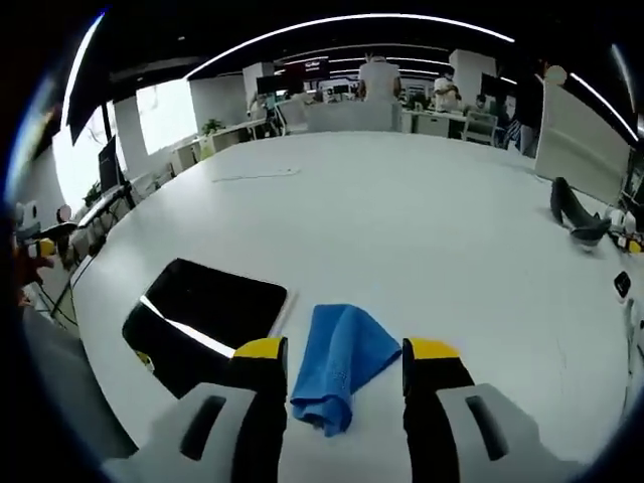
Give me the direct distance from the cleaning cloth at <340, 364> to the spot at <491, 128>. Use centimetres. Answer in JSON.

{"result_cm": 335.6}

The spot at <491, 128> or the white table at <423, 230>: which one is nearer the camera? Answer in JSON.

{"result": "white table at <423, 230>"}

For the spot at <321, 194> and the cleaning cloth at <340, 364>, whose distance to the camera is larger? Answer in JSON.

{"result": "spot at <321, 194>"}

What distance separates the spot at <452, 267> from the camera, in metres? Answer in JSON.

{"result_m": 0.219}

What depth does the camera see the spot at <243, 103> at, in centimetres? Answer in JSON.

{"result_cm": 456.9}

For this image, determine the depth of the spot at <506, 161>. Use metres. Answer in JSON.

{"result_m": 0.555}

